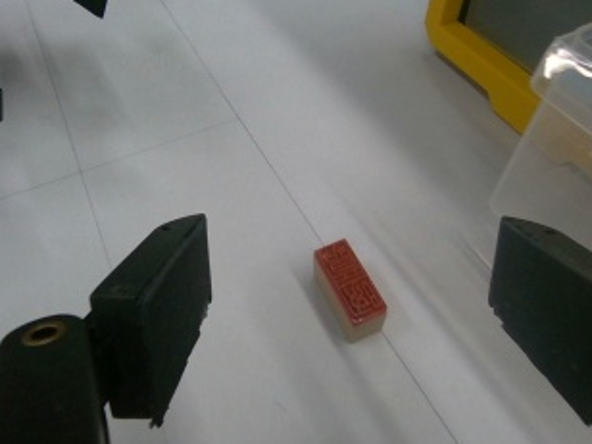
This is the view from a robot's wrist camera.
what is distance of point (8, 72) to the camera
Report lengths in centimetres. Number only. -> 28.0
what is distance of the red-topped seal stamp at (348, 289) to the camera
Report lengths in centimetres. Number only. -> 16.1
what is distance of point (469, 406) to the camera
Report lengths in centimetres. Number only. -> 15.7
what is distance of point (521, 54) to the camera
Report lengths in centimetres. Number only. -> 23.6
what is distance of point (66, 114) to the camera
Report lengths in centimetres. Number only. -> 25.6
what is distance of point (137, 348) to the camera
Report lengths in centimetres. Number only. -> 6.8
